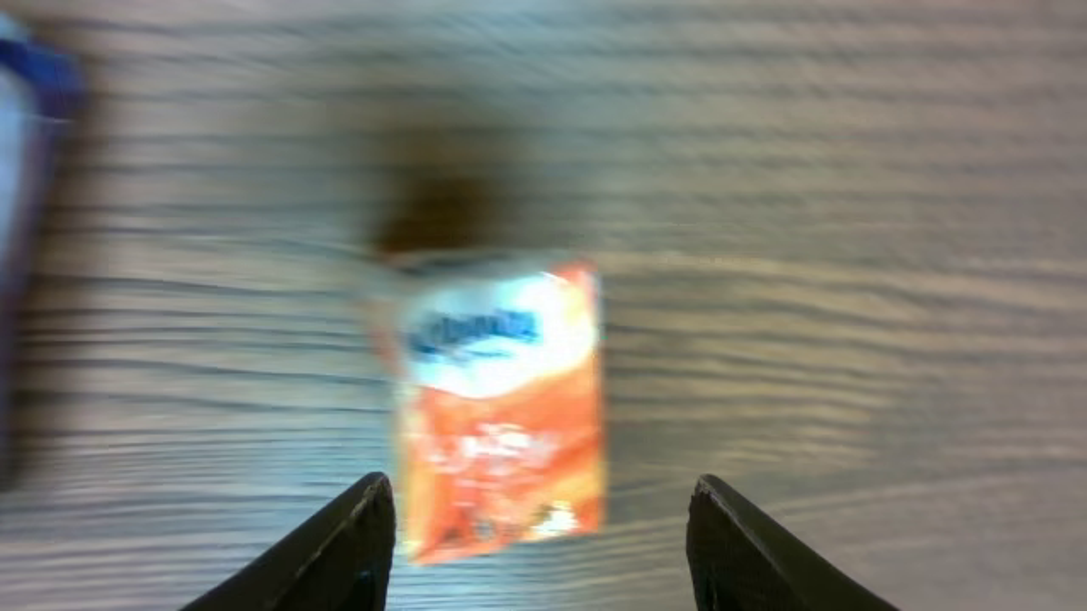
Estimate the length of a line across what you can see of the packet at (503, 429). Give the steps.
Physical span ~ 7.3 cm
Endpoints: (476, 252), (520, 540)
Span in pixels = sqrt((520 - 476)**2 + (540 - 252)**2) = 291 px
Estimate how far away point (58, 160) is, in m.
0.122
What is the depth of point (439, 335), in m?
0.124
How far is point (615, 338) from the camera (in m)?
0.157
